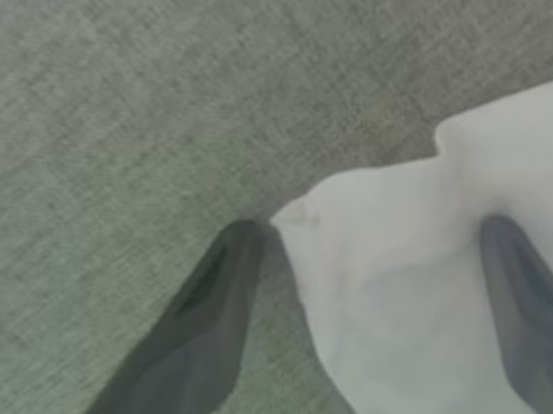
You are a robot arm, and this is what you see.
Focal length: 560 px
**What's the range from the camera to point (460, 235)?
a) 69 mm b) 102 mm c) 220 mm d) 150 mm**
b) 102 mm

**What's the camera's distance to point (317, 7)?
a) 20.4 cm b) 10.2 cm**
b) 10.2 cm

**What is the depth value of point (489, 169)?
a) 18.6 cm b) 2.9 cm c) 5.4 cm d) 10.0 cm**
d) 10.0 cm

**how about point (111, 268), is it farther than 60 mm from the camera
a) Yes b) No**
a) Yes

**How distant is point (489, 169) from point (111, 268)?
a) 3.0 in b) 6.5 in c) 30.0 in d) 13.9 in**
a) 3.0 in

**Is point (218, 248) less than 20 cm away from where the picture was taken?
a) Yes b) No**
a) Yes

